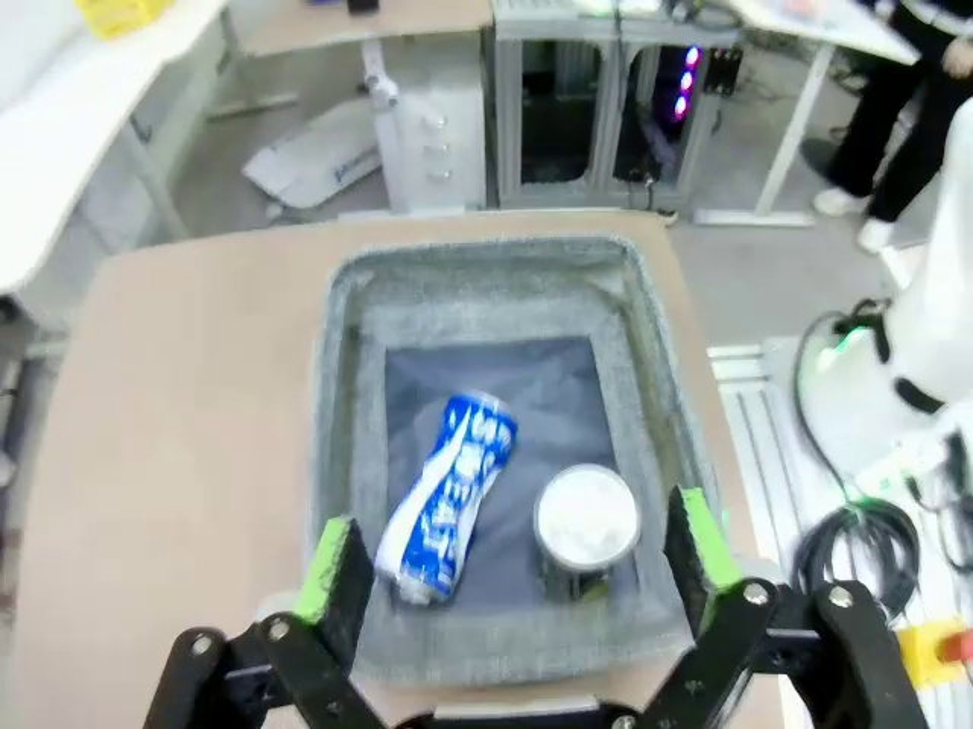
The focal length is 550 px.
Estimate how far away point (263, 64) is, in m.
2.42
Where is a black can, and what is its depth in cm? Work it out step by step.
Position in the image: (586, 521)
Opposite edges: (535, 532), (639, 532)
Span in pixels = 639 − 535 = 104 px
Physical span ≈ 4.9 cm
Distance from the camera = focal length × physical span / span in pixels = 550 × 4.9 / 104 = 25.9 cm
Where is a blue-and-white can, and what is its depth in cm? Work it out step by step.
Position in the image: (450, 497)
Opposite edges: (403, 600), (487, 393)
Span in pixels = √((487 − 403)² + (600 − 393)²) = 223 px
Physical span ≈ 13.8 cm
Distance from the camera = focal length × physical span / span in pixels = 550 × 13.8 / 223 = 34.0 cm
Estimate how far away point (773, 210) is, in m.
1.82
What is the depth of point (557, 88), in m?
1.77
